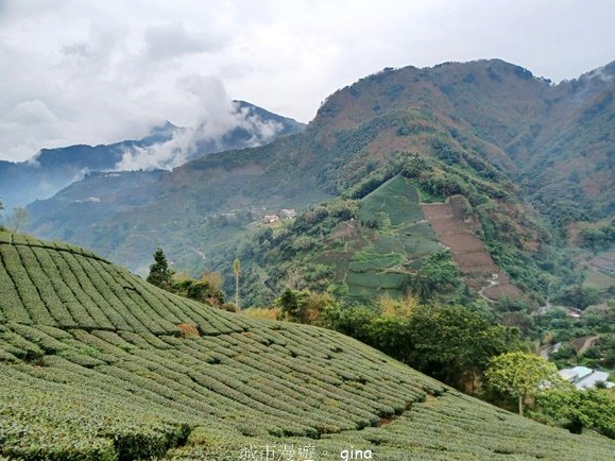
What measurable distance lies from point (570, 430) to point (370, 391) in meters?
18.9

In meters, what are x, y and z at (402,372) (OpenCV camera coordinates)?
(8.77, 13.17, 40.75)

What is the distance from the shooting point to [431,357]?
157ft

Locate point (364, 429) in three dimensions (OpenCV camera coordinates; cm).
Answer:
(323, 1122, 2475)

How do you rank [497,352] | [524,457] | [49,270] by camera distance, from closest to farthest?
[524,457]
[49,270]
[497,352]

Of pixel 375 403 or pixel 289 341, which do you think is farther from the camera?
pixel 289 341

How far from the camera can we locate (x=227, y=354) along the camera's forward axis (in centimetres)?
3267

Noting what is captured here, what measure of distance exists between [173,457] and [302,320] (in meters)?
52.7

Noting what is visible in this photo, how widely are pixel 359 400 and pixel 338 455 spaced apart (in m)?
13.5

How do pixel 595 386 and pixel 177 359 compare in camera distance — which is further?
pixel 595 386

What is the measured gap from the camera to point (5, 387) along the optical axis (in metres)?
16.5

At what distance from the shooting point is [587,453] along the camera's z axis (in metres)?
23.6

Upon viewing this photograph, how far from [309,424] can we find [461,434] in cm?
914

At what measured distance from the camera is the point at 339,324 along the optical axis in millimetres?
57478

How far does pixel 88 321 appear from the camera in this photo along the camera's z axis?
30.1 meters

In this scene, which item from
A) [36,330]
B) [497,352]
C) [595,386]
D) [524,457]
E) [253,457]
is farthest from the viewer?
[595,386]

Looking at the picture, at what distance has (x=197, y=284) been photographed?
57.2m

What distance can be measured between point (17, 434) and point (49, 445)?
2.98 ft

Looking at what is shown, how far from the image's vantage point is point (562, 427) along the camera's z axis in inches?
1493

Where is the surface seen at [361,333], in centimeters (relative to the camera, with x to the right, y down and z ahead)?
(686, 1299, 5555)

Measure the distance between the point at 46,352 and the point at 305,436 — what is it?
15.1m

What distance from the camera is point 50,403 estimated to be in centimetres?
1395
